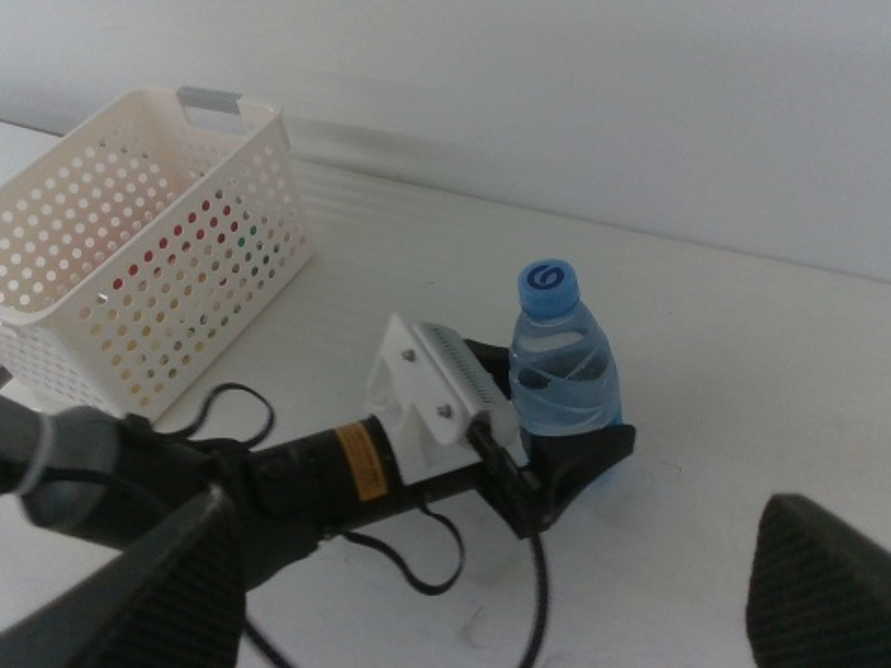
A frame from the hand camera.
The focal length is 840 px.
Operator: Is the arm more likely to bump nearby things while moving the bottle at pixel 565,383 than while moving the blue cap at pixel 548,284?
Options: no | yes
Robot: yes
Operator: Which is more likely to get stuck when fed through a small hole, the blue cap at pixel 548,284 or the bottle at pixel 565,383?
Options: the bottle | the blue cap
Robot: the bottle
